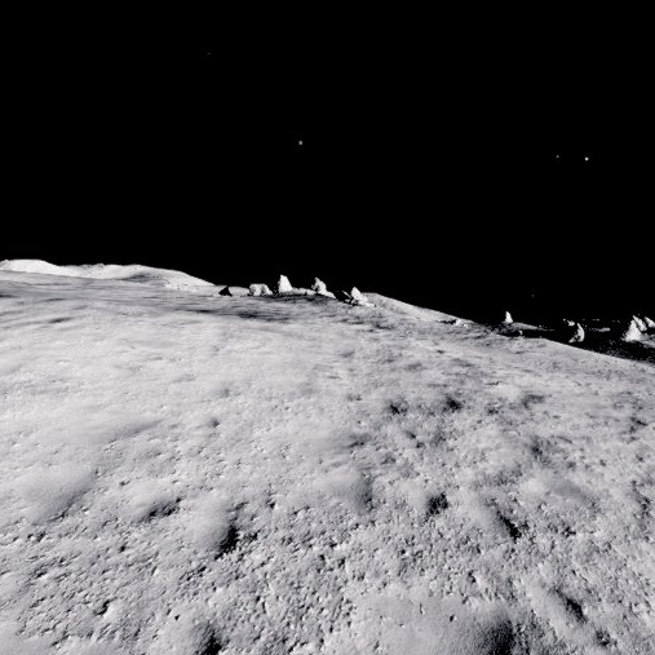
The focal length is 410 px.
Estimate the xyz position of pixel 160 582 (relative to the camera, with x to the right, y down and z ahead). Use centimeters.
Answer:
(-178, 271, 448)

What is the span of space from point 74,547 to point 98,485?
42.5 inches

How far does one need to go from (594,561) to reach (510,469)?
237 centimetres

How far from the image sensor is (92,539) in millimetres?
4869

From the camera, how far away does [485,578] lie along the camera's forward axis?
209 inches

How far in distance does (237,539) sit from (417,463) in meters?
3.84

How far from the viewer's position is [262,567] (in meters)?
4.89

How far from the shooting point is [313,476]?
22.5 feet

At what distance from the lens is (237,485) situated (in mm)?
6301

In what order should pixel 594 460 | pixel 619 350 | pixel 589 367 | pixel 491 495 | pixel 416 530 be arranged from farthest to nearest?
pixel 619 350, pixel 589 367, pixel 594 460, pixel 491 495, pixel 416 530

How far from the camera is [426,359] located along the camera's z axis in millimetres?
17535

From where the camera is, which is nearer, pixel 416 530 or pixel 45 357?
pixel 416 530

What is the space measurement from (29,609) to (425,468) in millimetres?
5957

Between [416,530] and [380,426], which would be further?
[380,426]

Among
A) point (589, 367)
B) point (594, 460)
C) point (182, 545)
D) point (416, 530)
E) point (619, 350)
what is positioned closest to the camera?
point (182, 545)

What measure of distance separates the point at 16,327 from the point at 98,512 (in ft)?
22.7

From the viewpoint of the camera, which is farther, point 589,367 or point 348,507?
point 589,367

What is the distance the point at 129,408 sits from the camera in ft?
25.1

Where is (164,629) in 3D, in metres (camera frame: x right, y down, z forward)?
(-1.54, 2.85, 3.99)

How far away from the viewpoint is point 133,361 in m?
9.68

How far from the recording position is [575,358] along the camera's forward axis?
88.6ft

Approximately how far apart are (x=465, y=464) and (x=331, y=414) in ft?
9.45

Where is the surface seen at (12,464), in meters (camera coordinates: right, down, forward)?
(-4.39, 1.91, 5.70)
